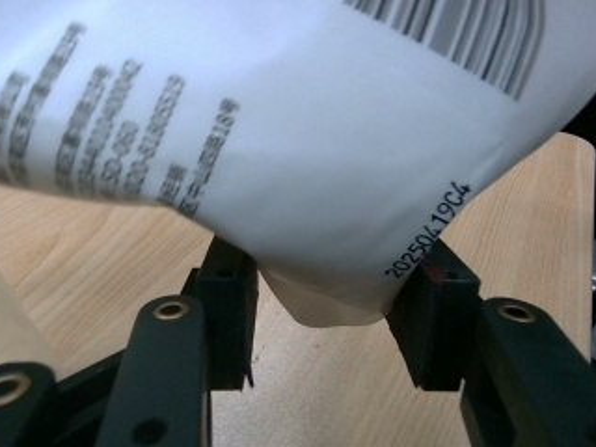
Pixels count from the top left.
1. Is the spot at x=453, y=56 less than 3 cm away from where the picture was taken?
No.
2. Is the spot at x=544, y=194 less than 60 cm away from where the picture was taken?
Yes.
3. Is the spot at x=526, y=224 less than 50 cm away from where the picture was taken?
Yes.
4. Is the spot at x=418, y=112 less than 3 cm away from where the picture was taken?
No.
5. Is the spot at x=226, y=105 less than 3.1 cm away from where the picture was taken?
No.
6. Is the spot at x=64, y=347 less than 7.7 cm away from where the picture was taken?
No.
